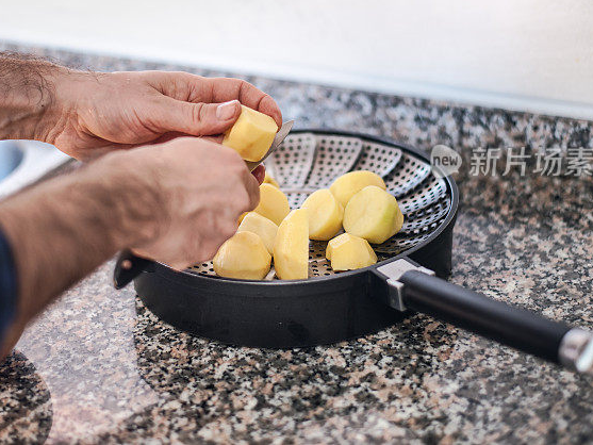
Measured in 3D, the distance from the peeled potato @ (293, 247) to the black frying pan @ (369, 284) is 2.9 inches.
The z-distance from the camera to the perforated metal insert @ (348, 155) is 39.9 inches.
